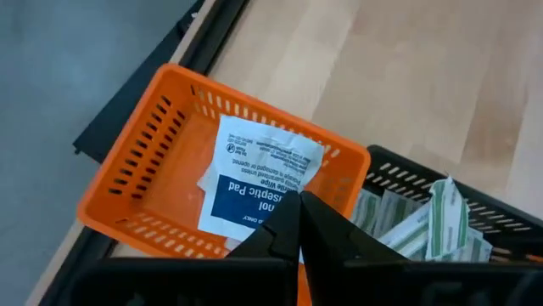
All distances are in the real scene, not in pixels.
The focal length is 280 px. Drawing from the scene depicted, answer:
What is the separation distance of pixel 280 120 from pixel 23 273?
1109 millimetres

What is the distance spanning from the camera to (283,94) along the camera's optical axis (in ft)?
0.791

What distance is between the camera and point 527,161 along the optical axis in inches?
9.86

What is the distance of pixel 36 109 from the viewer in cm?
96.7

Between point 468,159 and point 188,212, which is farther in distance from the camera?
point 468,159

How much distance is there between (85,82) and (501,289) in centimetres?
124.0

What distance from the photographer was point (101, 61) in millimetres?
1021

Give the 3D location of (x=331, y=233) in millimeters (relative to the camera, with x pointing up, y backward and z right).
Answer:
(-20, -69, 15)

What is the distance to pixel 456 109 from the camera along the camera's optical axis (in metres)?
0.254

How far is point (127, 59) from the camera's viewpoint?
1026 millimetres

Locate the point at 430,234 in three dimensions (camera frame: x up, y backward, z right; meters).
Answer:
(-0.055, -0.193, 0.111)

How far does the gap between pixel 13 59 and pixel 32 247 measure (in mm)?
682

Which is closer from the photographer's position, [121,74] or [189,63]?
[189,63]

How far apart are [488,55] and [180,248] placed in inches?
12.96

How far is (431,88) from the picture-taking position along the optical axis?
0.256 metres

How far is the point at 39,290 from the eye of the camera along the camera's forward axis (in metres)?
0.187

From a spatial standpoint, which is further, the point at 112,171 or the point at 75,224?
the point at 75,224
